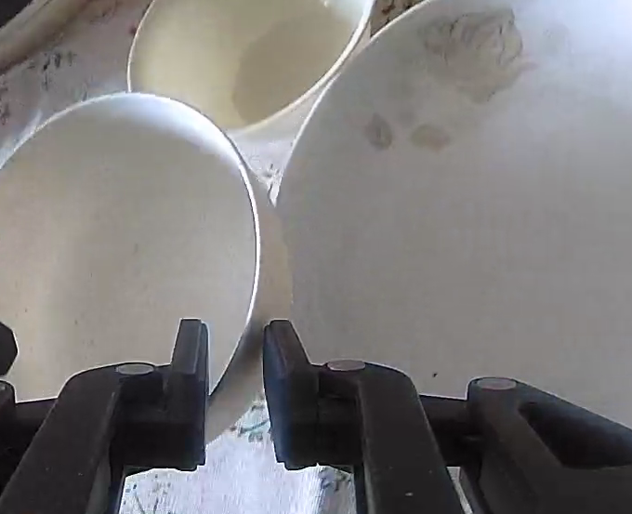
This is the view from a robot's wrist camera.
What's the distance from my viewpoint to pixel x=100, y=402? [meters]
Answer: The camera is 0.086 m from pixel x=100, y=402.
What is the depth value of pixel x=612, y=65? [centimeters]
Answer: It's about 21.0 cm away.
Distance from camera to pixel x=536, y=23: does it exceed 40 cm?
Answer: No
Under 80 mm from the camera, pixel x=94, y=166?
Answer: No
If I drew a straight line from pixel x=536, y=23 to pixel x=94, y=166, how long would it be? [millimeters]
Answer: They're about 153 mm apart.
